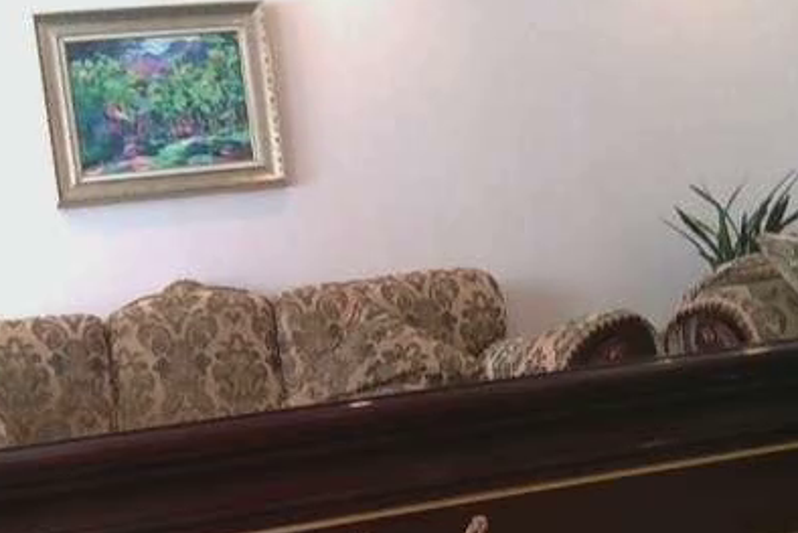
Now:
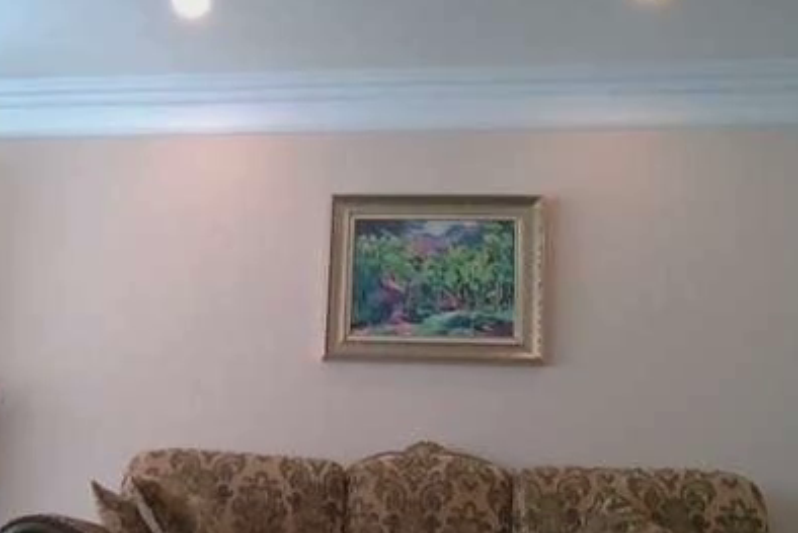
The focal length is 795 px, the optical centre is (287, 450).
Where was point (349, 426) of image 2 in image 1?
[100, 276]
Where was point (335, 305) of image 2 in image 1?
[60, 144]
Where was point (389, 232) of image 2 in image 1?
[105, 54]
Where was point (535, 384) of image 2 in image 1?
[282, 205]
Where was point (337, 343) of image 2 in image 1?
[70, 187]
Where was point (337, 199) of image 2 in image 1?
[40, 20]
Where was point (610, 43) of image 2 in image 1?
out of view
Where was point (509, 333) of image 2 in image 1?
[249, 155]
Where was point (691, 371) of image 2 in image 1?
[425, 175]
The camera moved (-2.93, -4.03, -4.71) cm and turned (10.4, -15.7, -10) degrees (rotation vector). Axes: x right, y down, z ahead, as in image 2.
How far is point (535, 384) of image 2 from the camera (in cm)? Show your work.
Match in image 1: (282, 205)
Lens distortion: small
Corrected for the turn = (282, 205) rotated by (-10.4, 15.7, 10) degrees = (532, 371)
Parallax in y = 371 - 384 = -13 px
Pixels from centre = 371 - 450 = -79 px
Depth = (focal length * move down - pixels from centre * move ahead) / parallax = (795 * (-4.03) - (-79) * (-4.71)) / (-13) = (-3203.85 - 372.09) / (-13) = -3575.94 / (-13) = 275.1 cm
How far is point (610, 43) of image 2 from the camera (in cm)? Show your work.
Match in image 1: out of view, so can't triangulate
Depth by eye ≈ 272.5 cm
